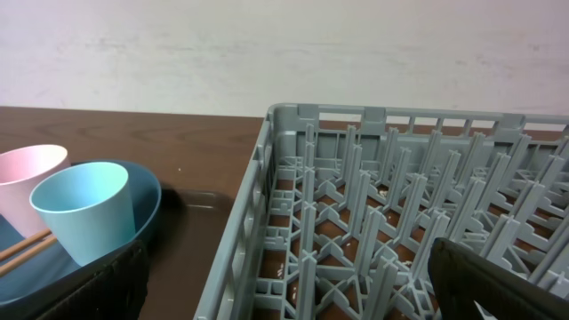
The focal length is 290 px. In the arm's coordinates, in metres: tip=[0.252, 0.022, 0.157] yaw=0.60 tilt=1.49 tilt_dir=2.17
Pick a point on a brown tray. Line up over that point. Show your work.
Brown tray: at (194, 210)
Going straight down, the gripper lands: below the picture
Error right in the picture ≈ -0.113 m
Error up in the picture ≈ 0.219 m
Picture right, in the arm's axes = (cos(yaw), sin(yaw)) = (cos(0.60), sin(0.60)) = (0.825, 0.565)
Picture up, in the arm's axes = (-sin(yaw), cos(yaw)) = (-0.565, 0.825)
Move = error right × picture right + error up × picture up = -0.113 × (0.825, 0.565) + 0.219 × (-0.565, 0.825) = (-0.217, 0.117) m
Target = tip + move = (0.252, 0.022) + (-0.217, 0.117) = (0.035, 0.139) m
Length of the move = √((-0.217)² + 0.117²) = 0.247 m
Lined up already (within 0.02 m)? 0.247 ≥ 0.02, so no
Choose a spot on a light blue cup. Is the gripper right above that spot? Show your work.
Light blue cup: at (80, 200)
Going straight down, the gripper lands: below the picture
Error right in the picture ≈ -0.199 m
Error up in the picture ≈ 0.158 m
Picture right, in the arm's axes = (cos(yaw), sin(yaw)) = (cos(0.60), sin(0.60)) = (0.825, 0.565)
Picture up, in the arm's axes = (-sin(yaw), cos(yaw)) = (-0.565, 0.825)
Move = error right × picture right + error up × picture up = -0.199 × (0.825, 0.565) + 0.158 × (-0.565, 0.825) = (-0.253, 0.018) m
Target = tip + move = (0.252, 0.022) + (-0.253, 0.018) = (-0.001, 0.040) m
Length of the move = √((-0.253)² + 0.018²) = 0.254 m
Lined up (within 0.02 m)? 0.254 ≥ 0.02, so no
